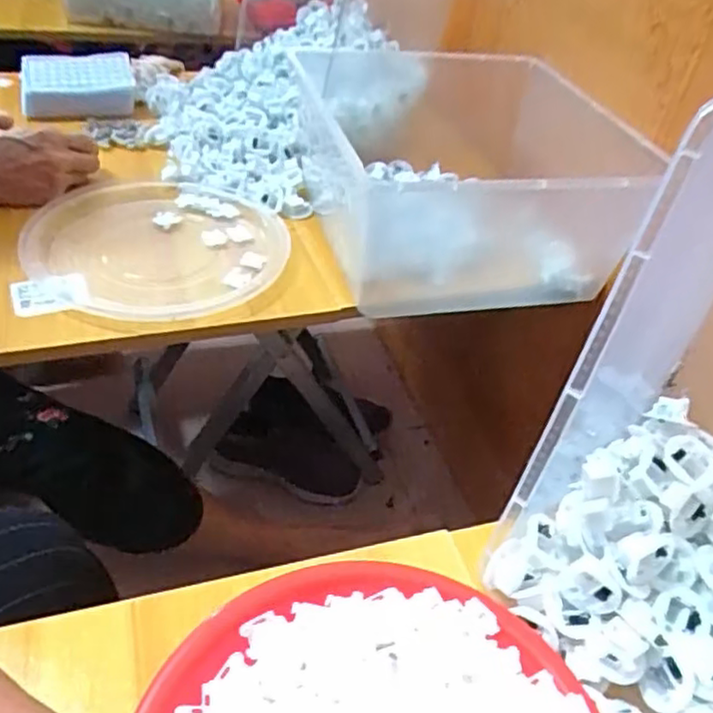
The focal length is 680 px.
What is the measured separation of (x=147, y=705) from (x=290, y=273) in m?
0.401

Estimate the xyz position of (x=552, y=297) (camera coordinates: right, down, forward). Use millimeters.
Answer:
(188, -56, 657)

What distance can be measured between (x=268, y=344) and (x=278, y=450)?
28.8cm

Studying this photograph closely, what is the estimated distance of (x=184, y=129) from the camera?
0.793m

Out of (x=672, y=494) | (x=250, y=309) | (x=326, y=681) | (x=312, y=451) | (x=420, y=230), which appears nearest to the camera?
(x=326, y=681)

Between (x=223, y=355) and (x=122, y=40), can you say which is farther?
(x=223, y=355)

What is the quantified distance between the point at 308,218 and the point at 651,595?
48.8 centimetres

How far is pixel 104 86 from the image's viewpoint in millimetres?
807

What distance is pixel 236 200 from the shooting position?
28.10 inches

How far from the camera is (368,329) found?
138.2 cm

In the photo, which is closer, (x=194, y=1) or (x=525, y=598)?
(x=525, y=598)

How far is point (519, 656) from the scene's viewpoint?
36.5cm

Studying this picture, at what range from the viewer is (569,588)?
14.94 inches

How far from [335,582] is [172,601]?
0.307 ft

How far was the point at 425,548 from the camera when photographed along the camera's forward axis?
43.9 centimetres

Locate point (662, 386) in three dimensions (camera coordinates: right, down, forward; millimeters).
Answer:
(199, 19, 443)

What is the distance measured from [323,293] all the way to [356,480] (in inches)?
20.44

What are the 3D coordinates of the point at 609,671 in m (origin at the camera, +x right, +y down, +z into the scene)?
(0.134, 0.166, 0.360)

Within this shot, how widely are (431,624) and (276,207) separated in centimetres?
46.6

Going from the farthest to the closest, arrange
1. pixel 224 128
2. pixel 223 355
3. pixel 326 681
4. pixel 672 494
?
pixel 223 355
pixel 224 128
pixel 672 494
pixel 326 681

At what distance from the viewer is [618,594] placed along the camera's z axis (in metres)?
0.373

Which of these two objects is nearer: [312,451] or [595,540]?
[595,540]

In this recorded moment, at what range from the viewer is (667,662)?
0.368m
